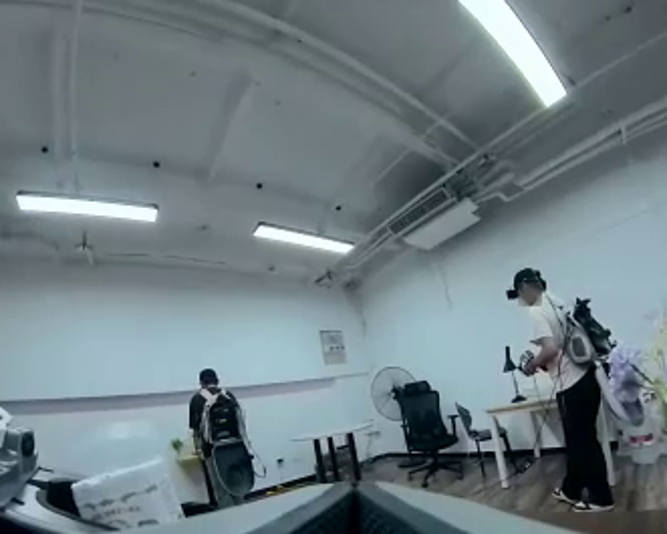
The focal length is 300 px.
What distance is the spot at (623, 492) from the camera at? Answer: About 42.6 inches.
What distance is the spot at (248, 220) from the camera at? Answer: About 140.6 inches.
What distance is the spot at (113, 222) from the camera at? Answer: About 117.7 inches.
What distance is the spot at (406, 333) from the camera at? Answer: About 163.2 inches.
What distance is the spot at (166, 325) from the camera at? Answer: About 131.4 inches.
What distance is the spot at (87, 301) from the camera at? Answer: About 116.1 inches.
